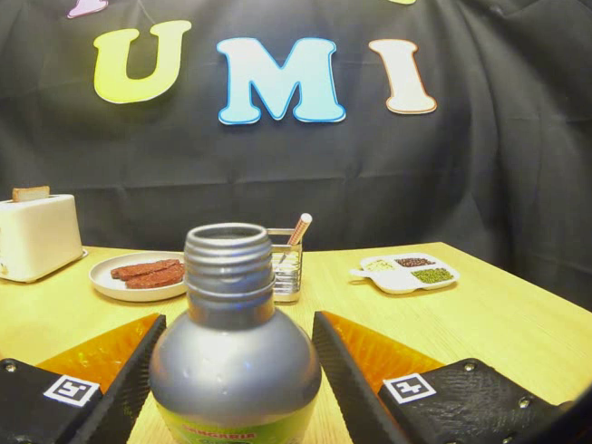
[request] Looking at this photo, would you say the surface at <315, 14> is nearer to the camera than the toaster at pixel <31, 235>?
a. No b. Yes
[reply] a
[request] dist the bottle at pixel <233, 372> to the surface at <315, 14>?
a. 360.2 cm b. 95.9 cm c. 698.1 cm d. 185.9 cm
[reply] b
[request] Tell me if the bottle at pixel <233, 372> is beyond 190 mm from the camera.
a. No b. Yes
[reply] a
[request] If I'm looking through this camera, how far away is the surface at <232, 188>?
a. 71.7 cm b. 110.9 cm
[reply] a
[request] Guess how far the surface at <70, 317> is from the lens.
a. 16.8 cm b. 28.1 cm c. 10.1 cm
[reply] b
